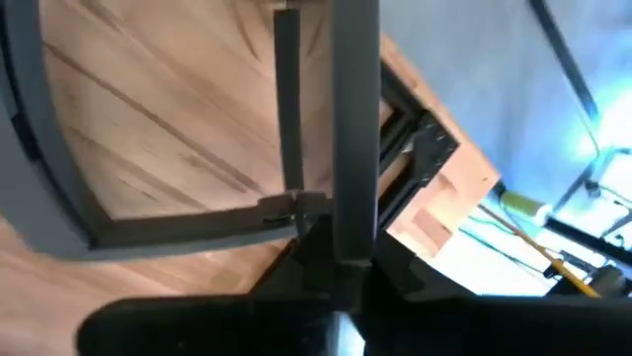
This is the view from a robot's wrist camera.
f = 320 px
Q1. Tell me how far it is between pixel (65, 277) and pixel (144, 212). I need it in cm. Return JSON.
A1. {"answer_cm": 8.0}

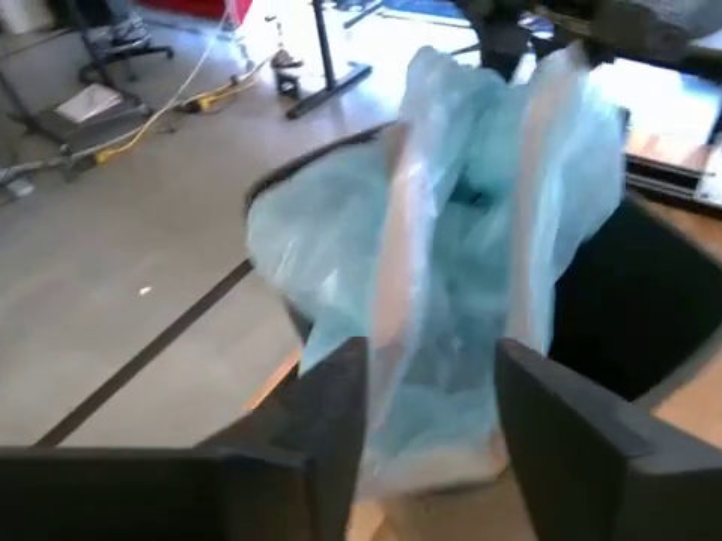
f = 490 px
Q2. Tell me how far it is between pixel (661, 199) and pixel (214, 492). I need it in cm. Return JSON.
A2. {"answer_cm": 76.0}

